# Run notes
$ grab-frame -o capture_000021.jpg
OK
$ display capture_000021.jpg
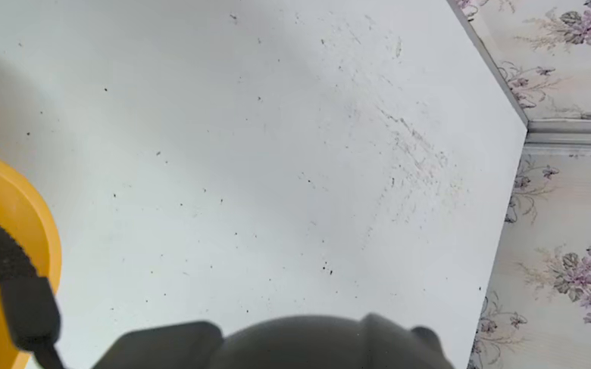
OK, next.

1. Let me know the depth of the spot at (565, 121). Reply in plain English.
Estimated at 31.6 inches.
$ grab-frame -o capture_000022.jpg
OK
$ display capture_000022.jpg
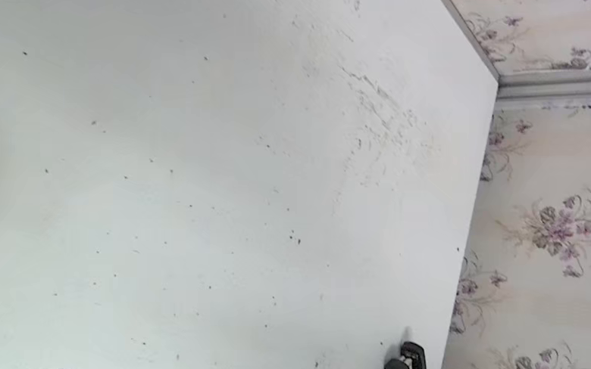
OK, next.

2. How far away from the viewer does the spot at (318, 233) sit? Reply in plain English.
19.1 inches.
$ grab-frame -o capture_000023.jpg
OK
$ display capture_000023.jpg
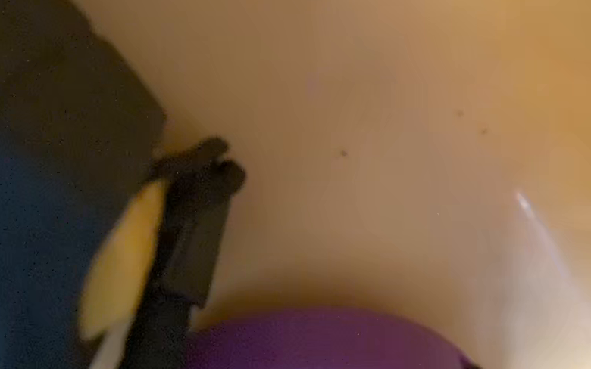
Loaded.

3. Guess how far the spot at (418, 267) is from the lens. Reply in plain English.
It's about 3.2 inches away.
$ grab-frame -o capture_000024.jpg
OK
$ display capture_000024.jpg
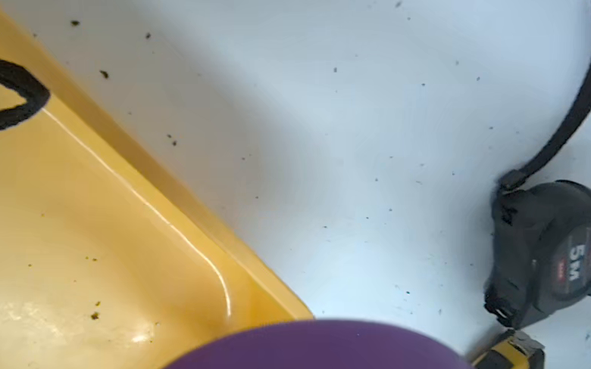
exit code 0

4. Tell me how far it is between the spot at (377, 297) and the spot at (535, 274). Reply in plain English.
Best guess: 3.4 inches.
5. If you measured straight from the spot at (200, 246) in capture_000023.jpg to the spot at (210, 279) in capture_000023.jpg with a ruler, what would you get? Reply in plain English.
About 0.2 inches apart.
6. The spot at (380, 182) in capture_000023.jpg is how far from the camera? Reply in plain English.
2.9 inches, roughly.
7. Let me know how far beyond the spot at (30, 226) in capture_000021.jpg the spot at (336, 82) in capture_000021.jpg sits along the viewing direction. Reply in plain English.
Approximately 8.8 inches.
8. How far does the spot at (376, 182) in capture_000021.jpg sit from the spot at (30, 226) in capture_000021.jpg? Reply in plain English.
Roughly 13.7 inches.
